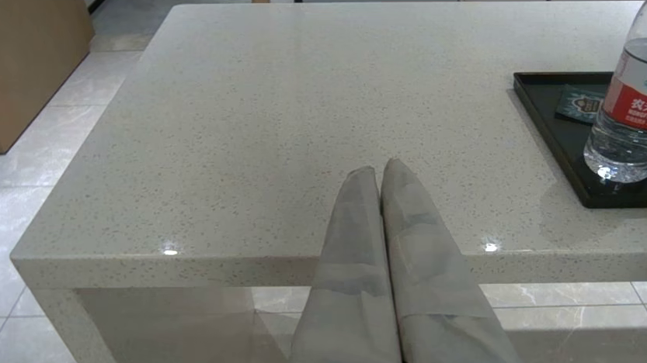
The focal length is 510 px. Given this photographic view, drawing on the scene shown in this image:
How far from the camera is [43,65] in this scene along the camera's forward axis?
8.989 ft

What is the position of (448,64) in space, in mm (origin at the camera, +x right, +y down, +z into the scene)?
(179, -165, 727)

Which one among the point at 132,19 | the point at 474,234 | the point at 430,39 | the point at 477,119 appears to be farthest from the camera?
the point at 132,19

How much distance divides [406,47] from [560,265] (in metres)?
0.445

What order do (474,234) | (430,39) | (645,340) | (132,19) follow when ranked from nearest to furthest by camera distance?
(474,234)
(430,39)
(645,340)
(132,19)

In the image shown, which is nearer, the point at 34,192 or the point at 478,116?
the point at 478,116

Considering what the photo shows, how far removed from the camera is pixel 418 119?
60.6cm

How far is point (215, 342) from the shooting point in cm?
100.4

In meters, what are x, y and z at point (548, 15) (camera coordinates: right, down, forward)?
(0.387, -0.285, 0.876)

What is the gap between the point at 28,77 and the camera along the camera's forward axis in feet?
8.486

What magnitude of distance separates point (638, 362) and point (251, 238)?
136.5 centimetres

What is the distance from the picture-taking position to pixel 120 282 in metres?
0.454

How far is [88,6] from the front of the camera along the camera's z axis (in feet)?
13.237

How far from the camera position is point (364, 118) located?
61.1cm

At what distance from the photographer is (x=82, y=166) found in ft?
1.754

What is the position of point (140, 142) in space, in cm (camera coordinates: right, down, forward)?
(-20.4, -4.3, 57.4)

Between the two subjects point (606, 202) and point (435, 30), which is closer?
point (606, 202)

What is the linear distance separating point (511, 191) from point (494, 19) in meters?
0.473

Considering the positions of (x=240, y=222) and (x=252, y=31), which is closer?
(x=240, y=222)

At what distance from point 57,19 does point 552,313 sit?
9.630ft

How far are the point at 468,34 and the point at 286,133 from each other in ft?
1.302

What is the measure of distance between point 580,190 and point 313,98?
1.086ft

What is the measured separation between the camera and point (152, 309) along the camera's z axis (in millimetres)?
660
